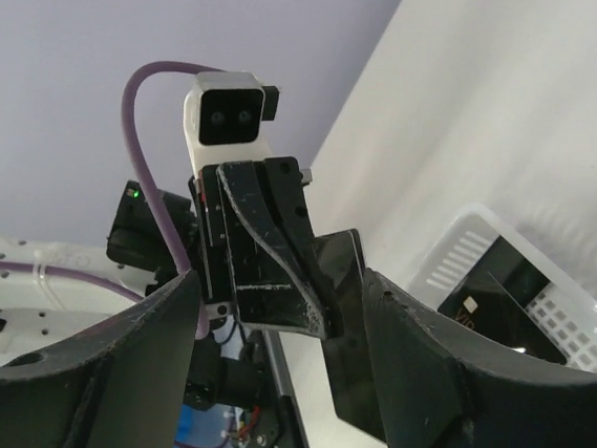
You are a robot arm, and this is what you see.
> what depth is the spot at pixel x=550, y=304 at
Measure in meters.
about 0.270 m
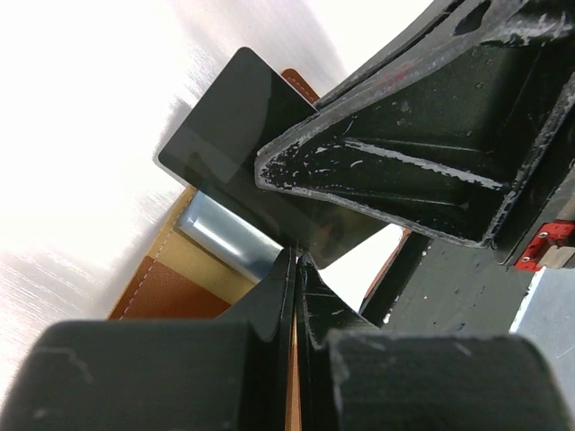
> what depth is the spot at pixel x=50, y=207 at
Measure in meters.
about 0.115 m
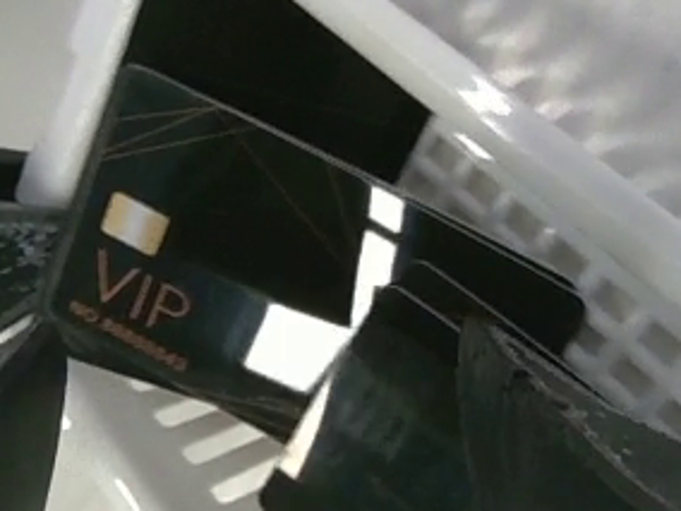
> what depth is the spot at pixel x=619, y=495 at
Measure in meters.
about 0.086 m
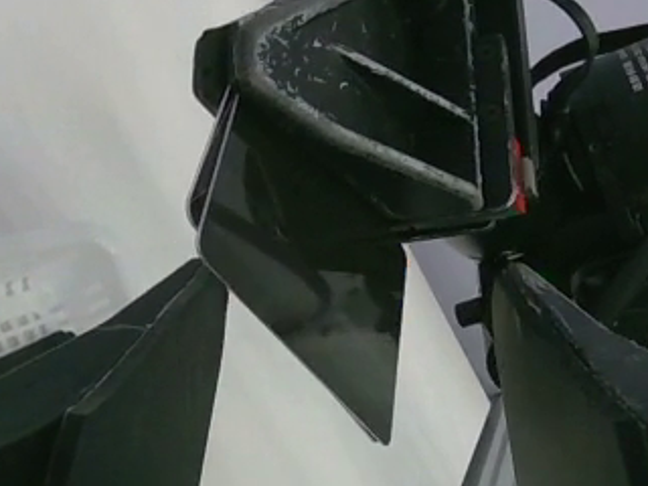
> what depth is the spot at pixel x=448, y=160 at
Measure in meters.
about 0.193 m
